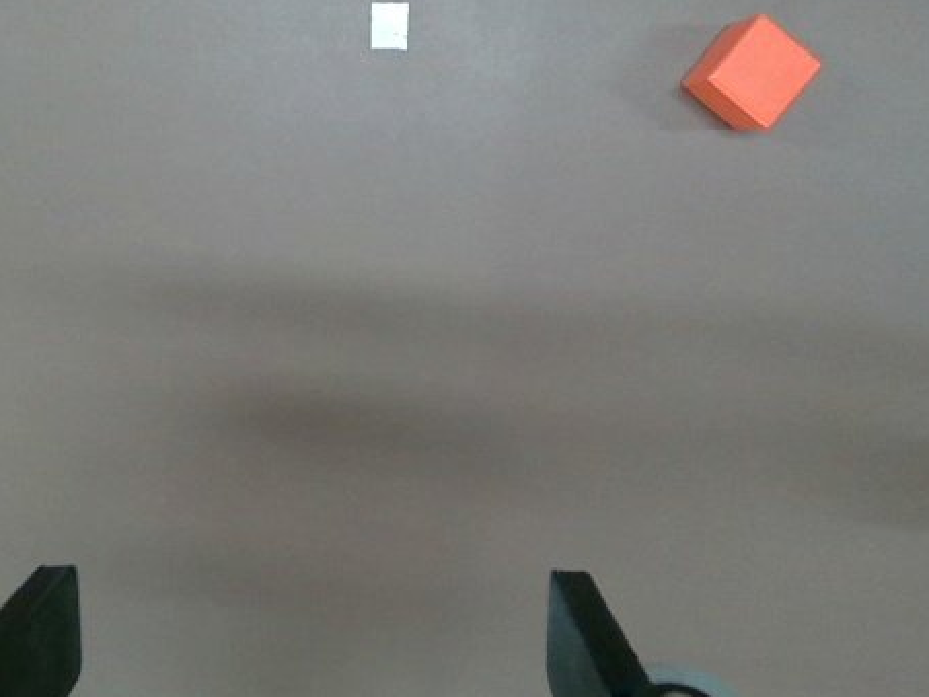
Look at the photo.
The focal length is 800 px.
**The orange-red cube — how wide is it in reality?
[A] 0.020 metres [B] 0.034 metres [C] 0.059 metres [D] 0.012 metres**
[C]

